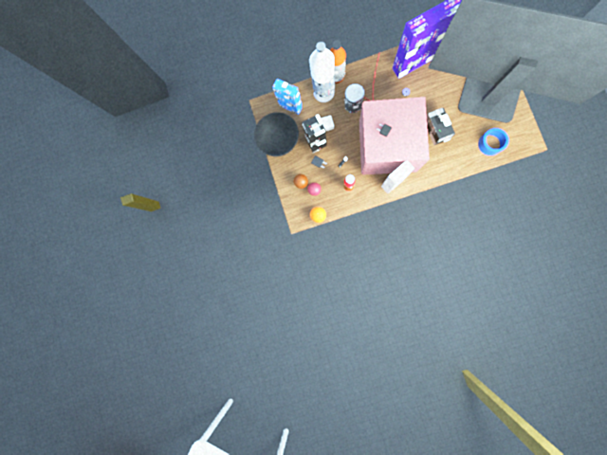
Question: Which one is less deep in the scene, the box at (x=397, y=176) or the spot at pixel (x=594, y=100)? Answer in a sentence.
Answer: Checking the box at (x=397, y=176) against the spot at pixel (x=594, y=100), the one with less depth is the box at (x=397, y=176).

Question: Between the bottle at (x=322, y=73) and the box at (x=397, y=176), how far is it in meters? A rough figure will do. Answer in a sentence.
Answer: The direct distance between the box at (x=397, y=176) and the bottle at (x=322, y=73) works out to 0.5m.

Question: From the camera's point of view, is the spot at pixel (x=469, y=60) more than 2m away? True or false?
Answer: false

